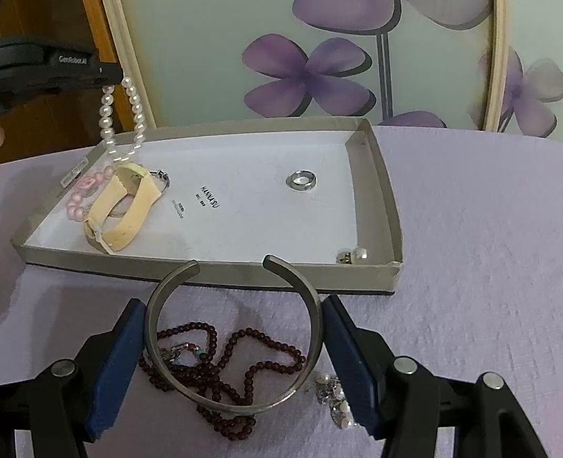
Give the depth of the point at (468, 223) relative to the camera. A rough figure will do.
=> It's 0.22 metres away.
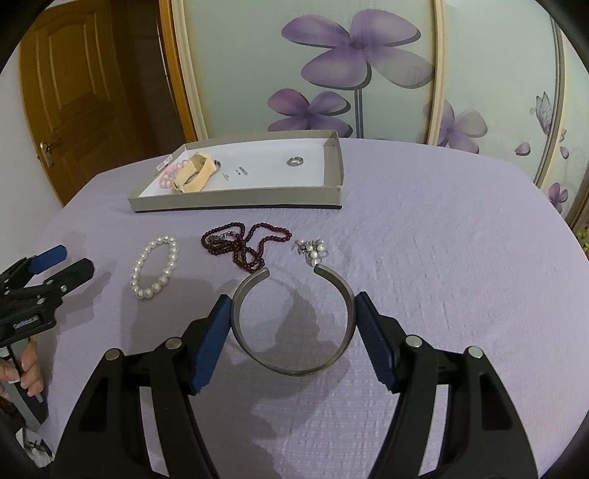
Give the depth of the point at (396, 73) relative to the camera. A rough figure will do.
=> It's 0.51 metres away.
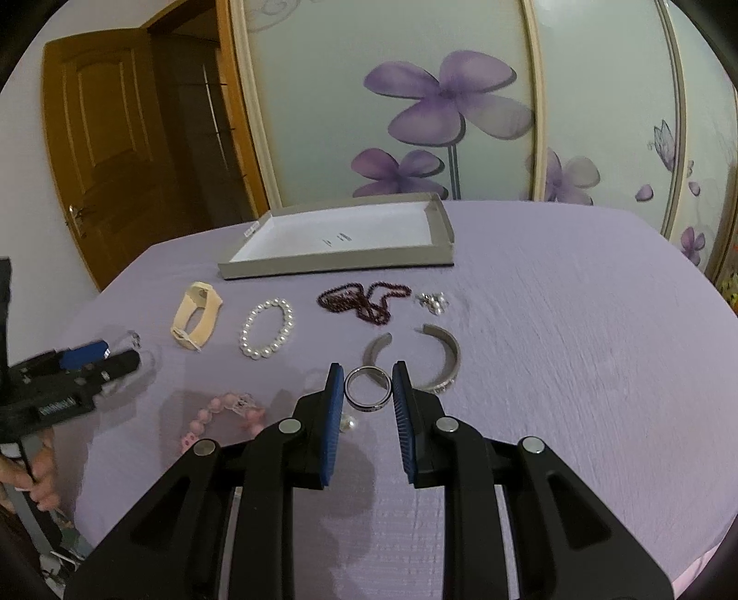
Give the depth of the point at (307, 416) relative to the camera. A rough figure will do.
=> It's 0.09 metres away.
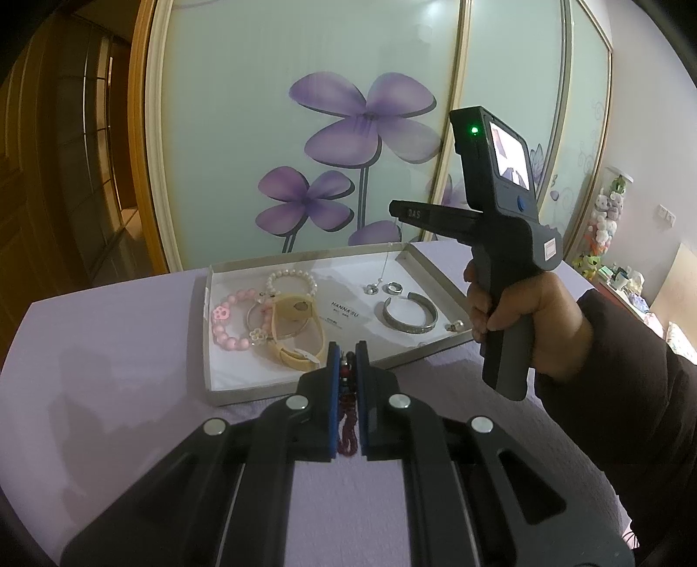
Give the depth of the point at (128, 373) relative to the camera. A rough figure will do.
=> It's 0.19 metres away.
